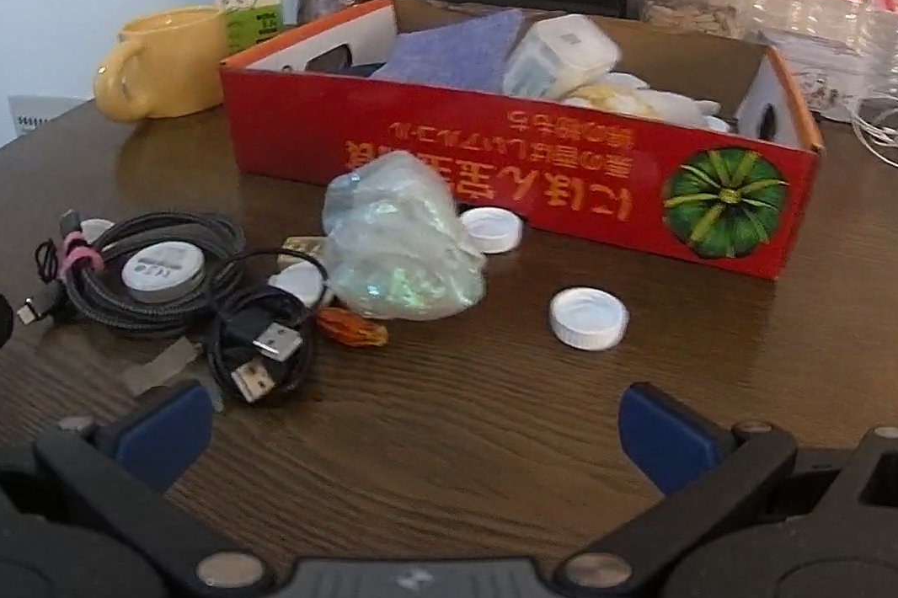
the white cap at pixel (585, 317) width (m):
0.032
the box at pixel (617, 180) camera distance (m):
0.286
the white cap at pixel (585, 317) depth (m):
0.246
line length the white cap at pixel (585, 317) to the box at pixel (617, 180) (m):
0.076
